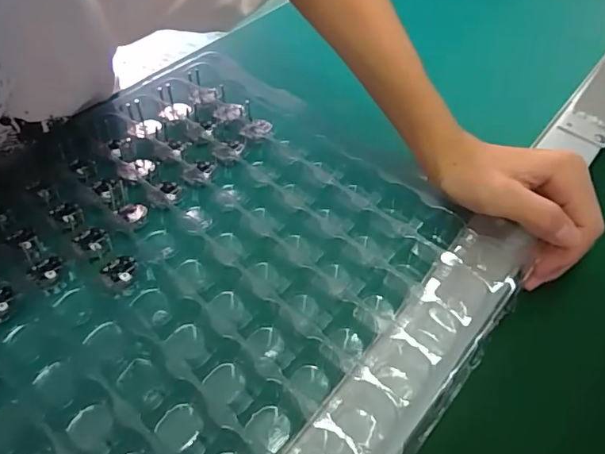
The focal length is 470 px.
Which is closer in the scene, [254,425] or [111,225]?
[254,425]

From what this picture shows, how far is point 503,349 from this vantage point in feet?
2.55

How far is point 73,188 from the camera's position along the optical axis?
32.0 centimetres

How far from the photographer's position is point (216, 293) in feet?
0.94

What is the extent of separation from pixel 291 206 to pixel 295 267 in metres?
0.05

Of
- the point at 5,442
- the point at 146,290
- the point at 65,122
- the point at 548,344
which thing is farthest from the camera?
the point at 548,344

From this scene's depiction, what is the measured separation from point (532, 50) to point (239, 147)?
1.772 feet

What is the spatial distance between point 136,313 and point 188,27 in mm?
211

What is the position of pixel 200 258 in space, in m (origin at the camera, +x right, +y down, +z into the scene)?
(-0.066, 0.020, 0.299)

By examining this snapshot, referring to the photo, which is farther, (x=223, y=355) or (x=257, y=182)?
(x=257, y=182)

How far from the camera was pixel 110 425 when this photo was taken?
0.770 ft

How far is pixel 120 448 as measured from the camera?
22.8 centimetres

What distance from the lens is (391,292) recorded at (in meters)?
0.30

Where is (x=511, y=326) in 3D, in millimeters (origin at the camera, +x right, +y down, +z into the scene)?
(324, 155, 795)

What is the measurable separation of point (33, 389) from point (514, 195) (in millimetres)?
282

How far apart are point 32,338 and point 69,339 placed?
21 millimetres

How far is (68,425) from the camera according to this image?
0.758ft

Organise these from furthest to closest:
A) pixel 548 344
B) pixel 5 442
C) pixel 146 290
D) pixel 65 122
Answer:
pixel 548 344, pixel 65 122, pixel 146 290, pixel 5 442

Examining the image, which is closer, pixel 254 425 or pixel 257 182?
pixel 254 425

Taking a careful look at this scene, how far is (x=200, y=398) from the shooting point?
0.25 metres

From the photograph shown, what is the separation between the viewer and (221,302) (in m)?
0.28

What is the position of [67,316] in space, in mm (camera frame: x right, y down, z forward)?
(-136, 52, 264)

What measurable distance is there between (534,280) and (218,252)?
200mm
